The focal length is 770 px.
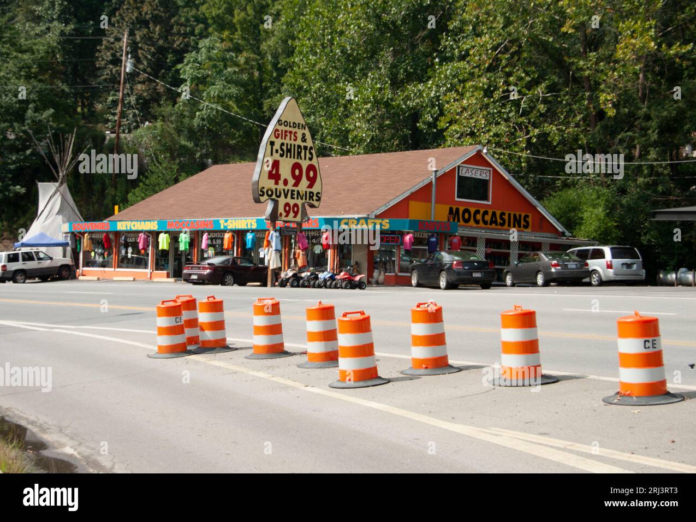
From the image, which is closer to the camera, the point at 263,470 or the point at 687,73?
the point at 263,470

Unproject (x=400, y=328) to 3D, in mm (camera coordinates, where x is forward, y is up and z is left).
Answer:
(16403, -1441, -1131)

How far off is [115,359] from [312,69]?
4297cm

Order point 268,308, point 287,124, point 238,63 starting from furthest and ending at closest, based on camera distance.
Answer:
point 238,63, point 287,124, point 268,308

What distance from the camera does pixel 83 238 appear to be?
1883 inches

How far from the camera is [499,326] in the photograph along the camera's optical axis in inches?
625

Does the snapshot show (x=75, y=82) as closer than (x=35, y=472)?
No

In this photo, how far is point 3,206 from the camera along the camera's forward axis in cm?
5746

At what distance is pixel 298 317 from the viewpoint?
19.3 m

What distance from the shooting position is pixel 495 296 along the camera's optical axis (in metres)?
23.3

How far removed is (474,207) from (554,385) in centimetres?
3074

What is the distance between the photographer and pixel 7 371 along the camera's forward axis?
12.9 meters

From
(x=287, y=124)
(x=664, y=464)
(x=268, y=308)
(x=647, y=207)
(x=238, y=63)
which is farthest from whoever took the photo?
(x=238, y=63)

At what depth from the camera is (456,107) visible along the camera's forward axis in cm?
4464

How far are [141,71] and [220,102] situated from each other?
10.6 metres

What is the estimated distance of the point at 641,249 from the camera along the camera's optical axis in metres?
43.9

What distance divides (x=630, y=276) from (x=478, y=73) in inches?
640

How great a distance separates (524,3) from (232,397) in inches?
1479

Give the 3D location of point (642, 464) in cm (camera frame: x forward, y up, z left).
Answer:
(638, -169, -245)

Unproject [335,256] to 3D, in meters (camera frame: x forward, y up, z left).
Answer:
(35.63, 0.19, 0.56)

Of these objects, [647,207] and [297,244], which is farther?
[647,207]

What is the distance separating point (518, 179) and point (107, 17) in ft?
155

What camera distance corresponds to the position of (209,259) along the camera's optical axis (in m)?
36.6
